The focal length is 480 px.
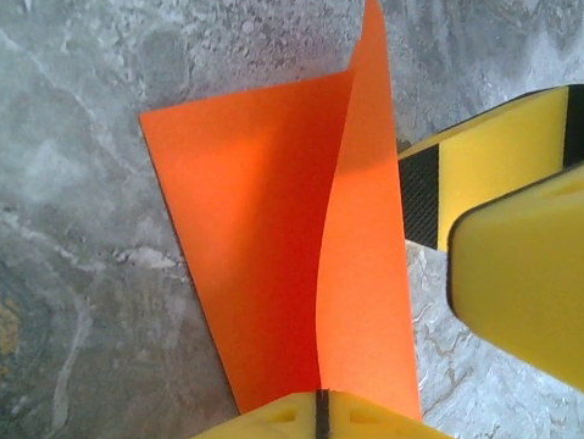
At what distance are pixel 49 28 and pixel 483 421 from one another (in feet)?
0.65

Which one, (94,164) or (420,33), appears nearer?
(94,164)

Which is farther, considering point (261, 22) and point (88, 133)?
point (261, 22)

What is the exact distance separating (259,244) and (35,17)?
0.174 ft

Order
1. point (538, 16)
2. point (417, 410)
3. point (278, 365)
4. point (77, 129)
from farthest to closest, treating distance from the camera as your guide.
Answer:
point (538, 16), point (417, 410), point (278, 365), point (77, 129)

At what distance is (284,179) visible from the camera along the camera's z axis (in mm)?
102

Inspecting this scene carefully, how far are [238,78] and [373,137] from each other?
0.03m

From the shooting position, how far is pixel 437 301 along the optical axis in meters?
0.16

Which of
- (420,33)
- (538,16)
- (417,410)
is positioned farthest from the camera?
(538,16)

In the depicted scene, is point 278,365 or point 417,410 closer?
point 278,365

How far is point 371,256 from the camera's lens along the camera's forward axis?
107 millimetres

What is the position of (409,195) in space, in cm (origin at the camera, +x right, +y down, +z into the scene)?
(3.2, -0.6, 12.8)

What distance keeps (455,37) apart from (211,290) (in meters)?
0.14

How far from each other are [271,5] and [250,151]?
36 mm

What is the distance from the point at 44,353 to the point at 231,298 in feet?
0.11

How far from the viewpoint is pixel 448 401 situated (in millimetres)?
167

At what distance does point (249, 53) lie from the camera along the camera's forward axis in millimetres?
104

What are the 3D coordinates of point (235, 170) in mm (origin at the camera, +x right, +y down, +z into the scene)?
(-11, -10, 96)

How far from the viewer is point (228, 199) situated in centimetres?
9.5

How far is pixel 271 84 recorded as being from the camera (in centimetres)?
10.8

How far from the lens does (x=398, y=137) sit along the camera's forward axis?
14.6 cm

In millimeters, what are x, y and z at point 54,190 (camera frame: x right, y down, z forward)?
(-36, -4, 75)

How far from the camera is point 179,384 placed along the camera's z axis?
0.292ft
